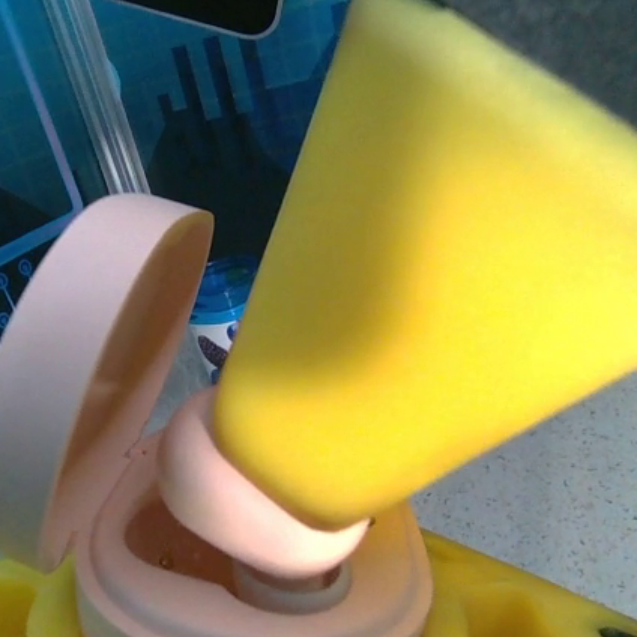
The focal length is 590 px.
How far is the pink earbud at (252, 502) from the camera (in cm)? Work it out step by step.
True size ~ 2.0 cm
Opposite edges: (168, 431), (331, 568)
Size in pixels = sqrt((331 - 168)**2 + (568 - 431)**2) = 213 px
Depth = focal length * true size / size in pixels = 590 * 2.0 / 213 = 5.5 cm
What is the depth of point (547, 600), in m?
0.063
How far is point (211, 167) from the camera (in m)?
0.724
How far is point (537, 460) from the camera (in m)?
0.376
